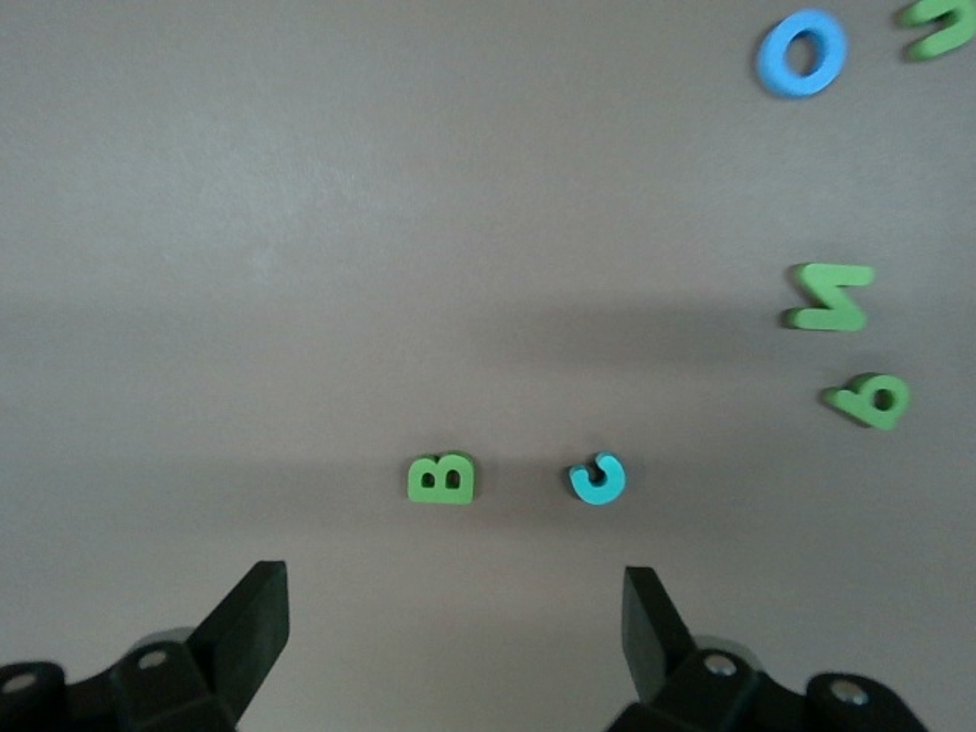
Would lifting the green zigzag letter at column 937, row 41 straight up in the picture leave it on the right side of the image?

yes

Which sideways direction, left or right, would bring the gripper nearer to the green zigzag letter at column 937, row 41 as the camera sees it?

right

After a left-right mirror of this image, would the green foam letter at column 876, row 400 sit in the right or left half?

left

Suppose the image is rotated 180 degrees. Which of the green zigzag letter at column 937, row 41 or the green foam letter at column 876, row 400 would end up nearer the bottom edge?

the green zigzag letter

